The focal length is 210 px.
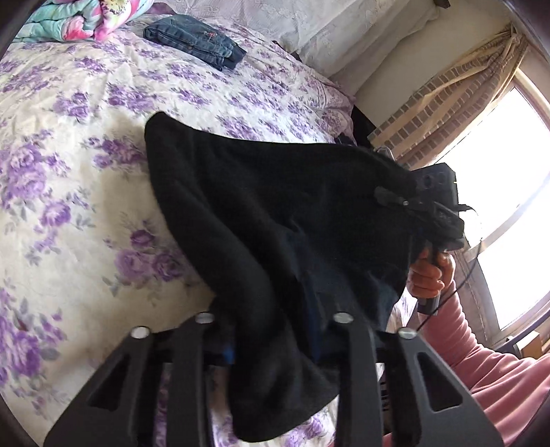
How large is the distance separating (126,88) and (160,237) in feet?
0.643

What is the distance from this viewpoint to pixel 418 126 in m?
0.666

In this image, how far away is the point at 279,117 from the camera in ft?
1.417

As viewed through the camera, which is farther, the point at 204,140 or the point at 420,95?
the point at 420,95

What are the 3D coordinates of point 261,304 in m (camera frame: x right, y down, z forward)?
(-0.007, 0.042, 0.105)

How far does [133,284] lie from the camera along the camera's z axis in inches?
3.81

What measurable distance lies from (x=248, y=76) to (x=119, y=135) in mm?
502

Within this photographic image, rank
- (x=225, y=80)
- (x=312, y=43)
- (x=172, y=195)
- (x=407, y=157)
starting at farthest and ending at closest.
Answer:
(x=407, y=157), (x=312, y=43), (x=225, y=80), (x=172, y=195)

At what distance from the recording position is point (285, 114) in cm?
47.8

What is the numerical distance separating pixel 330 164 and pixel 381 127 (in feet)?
2.598

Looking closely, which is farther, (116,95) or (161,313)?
(116,95)

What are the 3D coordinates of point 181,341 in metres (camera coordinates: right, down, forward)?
(-0.032, 0.041, 0.062)

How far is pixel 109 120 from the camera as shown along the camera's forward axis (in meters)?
0.132

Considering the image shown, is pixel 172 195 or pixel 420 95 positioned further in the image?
pixel 420 95

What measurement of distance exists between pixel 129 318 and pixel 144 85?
0.855 ft

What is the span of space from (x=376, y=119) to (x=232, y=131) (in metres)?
0.921

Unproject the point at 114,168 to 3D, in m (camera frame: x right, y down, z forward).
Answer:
(-0.118, -0.041, 0.121)

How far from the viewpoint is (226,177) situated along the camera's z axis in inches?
6.42

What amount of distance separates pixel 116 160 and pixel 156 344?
0.443 ft

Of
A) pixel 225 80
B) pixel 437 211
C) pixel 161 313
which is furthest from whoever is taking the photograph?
pixel 225 80

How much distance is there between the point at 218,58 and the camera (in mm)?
376

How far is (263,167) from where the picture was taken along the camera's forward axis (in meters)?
0.186

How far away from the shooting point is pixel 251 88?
1.416ft
